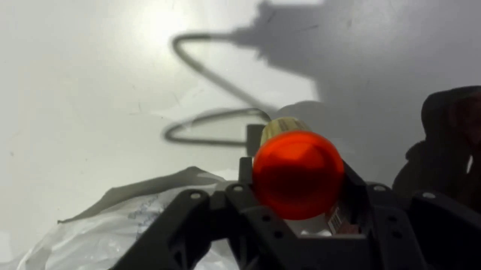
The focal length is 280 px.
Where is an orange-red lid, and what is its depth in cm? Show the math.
Pixel: (298, 172)
Edges: (252, 175), (343, 175)
Span in the image = 343 - 252 = 91 px
True span: about 4.8 cm
Distance = focal length * true span / span in the image = 280 * 4.8 / 91 = 14.8 cm
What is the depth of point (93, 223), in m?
0.200
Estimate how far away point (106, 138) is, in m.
0.244
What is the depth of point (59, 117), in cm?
23.7
